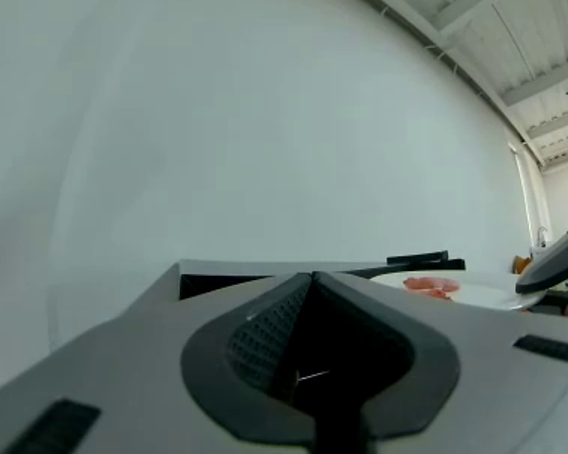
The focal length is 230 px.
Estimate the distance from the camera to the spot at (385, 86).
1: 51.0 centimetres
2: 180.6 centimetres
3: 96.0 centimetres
3

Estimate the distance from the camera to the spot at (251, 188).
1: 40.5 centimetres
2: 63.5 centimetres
2

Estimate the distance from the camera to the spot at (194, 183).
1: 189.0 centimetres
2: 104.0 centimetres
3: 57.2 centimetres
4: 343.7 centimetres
3

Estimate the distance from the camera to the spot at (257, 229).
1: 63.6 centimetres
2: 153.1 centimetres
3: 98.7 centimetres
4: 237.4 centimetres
1

